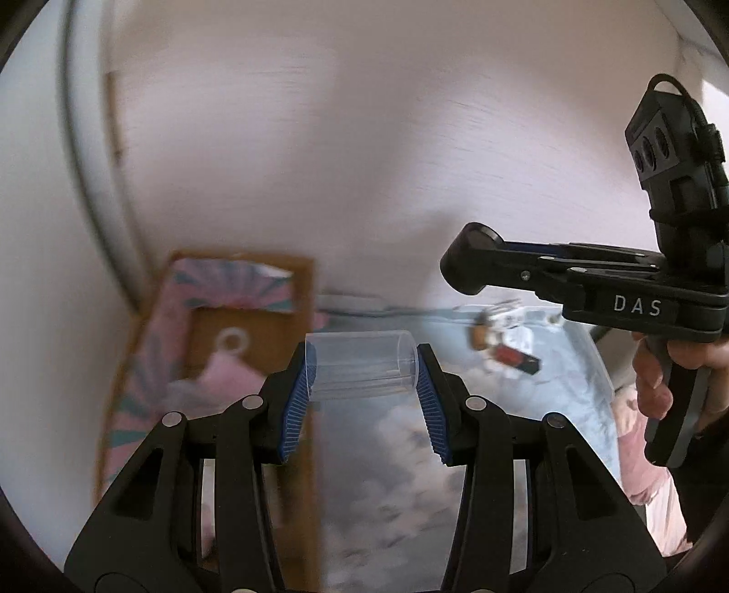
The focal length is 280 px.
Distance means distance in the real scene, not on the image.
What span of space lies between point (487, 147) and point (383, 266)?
0.163 m

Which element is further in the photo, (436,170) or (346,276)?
(346,276)

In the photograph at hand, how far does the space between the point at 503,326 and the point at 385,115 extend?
332 millimetres

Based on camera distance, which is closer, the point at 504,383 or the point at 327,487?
the point at 327,487

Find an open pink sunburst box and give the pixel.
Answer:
[213,329]

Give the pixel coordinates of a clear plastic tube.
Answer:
(359, 372)

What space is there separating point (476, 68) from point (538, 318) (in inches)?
15.98

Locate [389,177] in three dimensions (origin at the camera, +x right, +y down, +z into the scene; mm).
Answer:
(21, -100, 223)

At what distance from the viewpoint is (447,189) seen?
0.238m

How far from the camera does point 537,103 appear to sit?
0.584ft

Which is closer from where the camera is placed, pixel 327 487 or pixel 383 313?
pixel 327 487

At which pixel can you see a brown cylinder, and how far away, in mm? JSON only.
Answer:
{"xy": [479, 335], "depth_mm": 381}

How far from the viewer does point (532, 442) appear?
2.44 inches

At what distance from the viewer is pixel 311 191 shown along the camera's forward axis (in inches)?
9.13

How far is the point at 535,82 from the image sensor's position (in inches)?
6.40

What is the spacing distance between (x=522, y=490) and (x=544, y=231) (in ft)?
1.091

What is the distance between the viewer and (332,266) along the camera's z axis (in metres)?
0.298

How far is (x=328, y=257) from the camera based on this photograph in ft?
0.944

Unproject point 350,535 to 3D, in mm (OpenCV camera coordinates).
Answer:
(-15, 244, 207)

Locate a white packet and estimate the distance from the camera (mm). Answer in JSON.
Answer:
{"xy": [506, 314], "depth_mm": 387}

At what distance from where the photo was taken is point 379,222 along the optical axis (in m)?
0.258

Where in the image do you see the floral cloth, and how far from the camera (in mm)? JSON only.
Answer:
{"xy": [410, 456], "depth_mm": 277}
